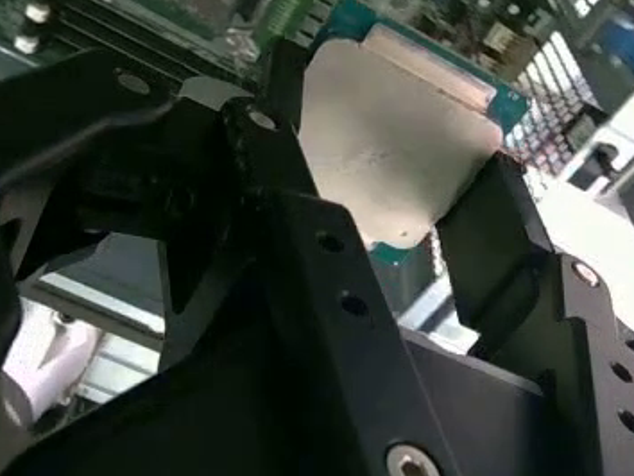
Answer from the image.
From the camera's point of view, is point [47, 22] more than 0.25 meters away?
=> Yes
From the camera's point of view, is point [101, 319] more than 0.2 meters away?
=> Yes
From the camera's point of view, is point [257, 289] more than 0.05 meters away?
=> Yes
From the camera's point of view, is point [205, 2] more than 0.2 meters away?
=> Yes
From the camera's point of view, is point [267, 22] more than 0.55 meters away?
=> No
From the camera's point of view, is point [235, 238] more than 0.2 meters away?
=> No
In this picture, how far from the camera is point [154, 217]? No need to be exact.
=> 0.11 meters
